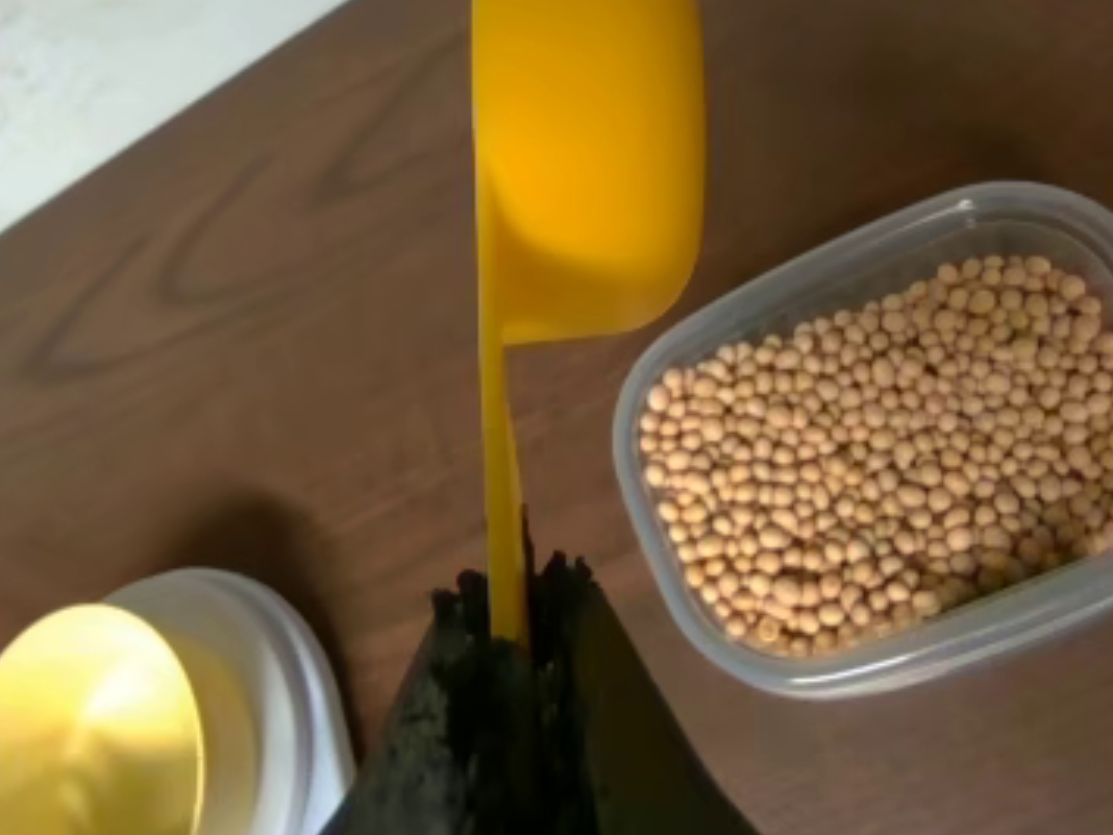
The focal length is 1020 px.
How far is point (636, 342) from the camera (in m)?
0.41
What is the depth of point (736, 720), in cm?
34.3
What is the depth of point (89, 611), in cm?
36.6
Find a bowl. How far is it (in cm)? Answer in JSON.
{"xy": [1014, 220], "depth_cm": 29.4}
